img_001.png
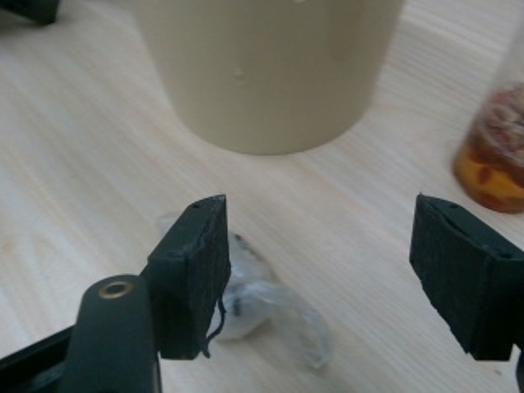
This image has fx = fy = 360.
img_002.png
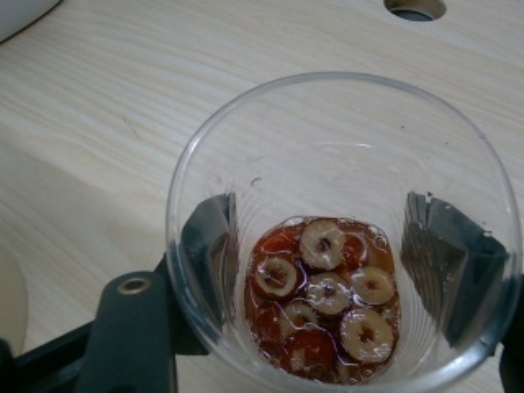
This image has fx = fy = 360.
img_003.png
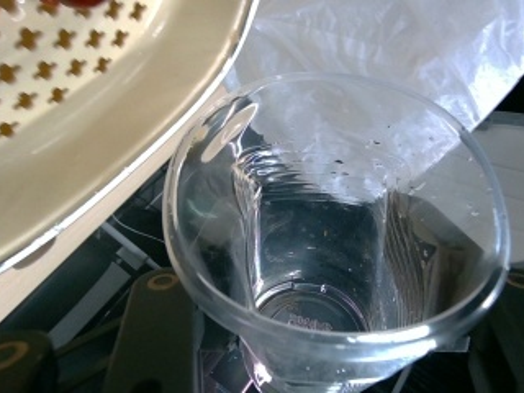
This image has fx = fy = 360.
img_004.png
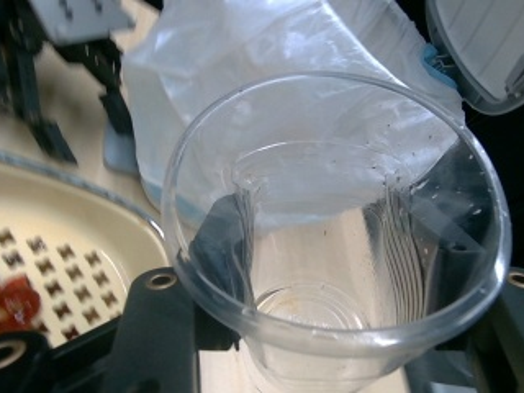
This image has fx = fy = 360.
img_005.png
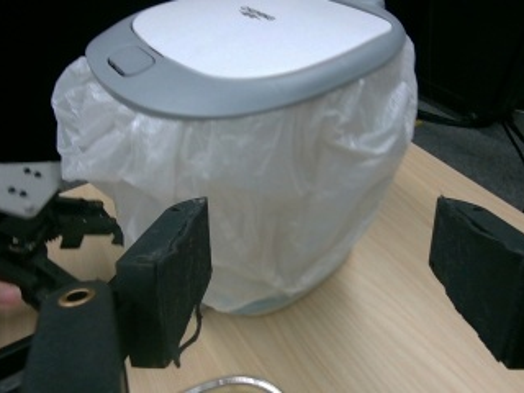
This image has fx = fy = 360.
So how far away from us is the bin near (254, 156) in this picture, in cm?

Roughly 19.3 cm.

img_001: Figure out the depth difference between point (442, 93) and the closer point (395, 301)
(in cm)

Roughly 6.6 cm.

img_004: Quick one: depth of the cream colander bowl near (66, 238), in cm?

Close to 18.4 cm.

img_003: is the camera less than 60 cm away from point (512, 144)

Yes.

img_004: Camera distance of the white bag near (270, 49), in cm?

That's 19.4 cm.

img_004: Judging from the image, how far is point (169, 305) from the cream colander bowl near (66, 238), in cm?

approx 14.1 cm

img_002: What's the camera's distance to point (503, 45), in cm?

Approximately 24.5 cm.

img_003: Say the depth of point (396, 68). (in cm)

About 19.5 cm.

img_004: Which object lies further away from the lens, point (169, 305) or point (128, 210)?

Looks like point (128, 210).

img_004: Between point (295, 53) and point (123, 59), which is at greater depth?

Point (123, 59) is further away.

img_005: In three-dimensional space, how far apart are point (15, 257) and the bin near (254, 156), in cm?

~22.2 cm

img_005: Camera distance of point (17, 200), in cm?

Looks like 26.1 cm.

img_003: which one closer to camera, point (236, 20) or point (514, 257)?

Point (236, 20), by the look of it.

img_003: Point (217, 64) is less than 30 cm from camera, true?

Yes.

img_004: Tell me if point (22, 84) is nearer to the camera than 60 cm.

Yes.

